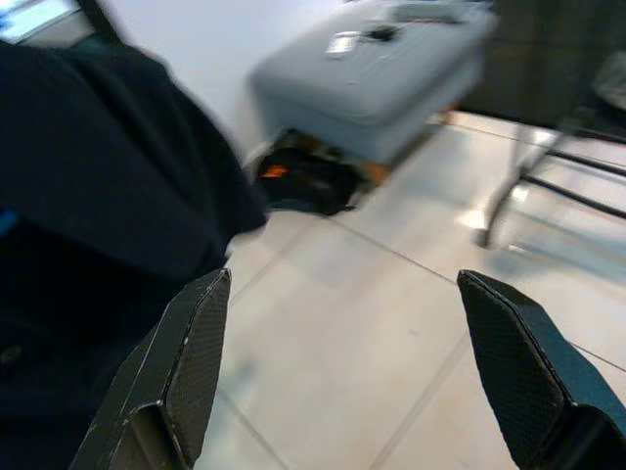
[request] Depth reading at the spot at (542, 284), in millimetres? Leave out the unit.
[reply] 825
[request] Can you tell how far the spot at (508, 289) is from the camera, in millimetres? Leave out the unit.
[reply] 97
[request] What's the distance between the spot at (408, 258) and the spot at (552, 366), in millimetres? Leave out the unit.
[reply] 896
